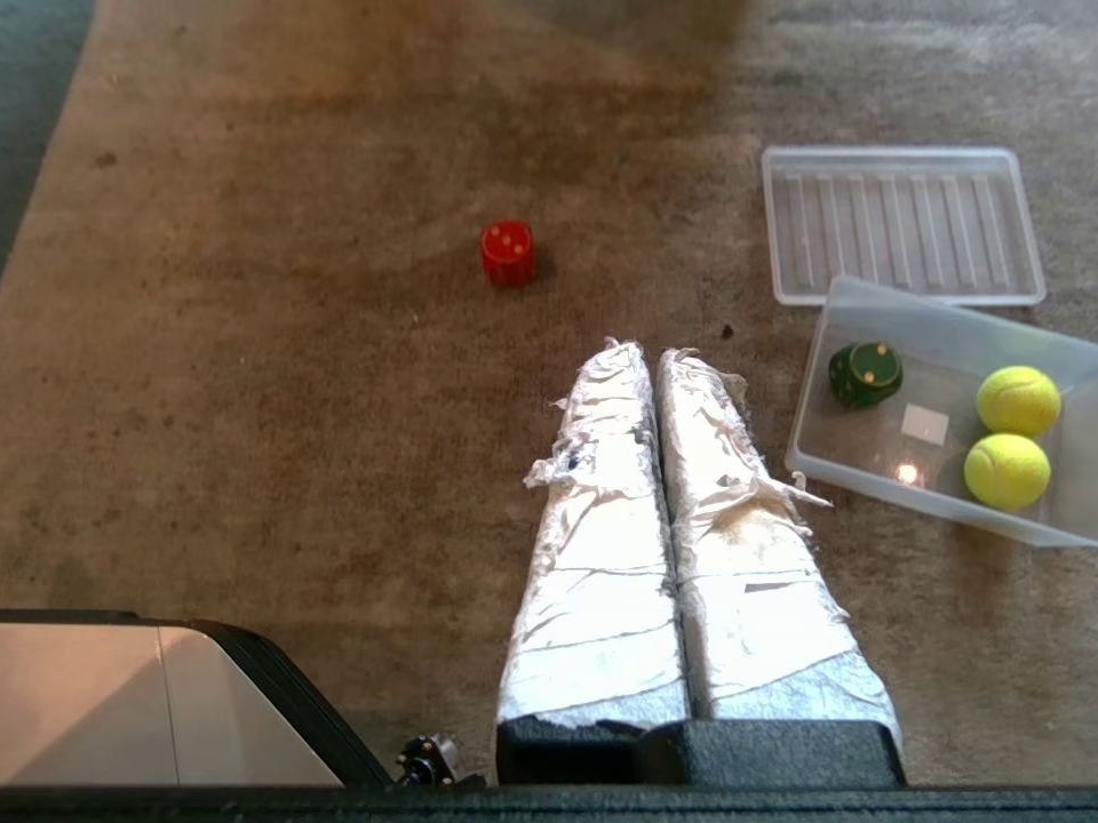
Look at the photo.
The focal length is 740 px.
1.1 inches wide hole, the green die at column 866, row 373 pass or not no
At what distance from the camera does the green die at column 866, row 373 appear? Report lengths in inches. about 25 inches
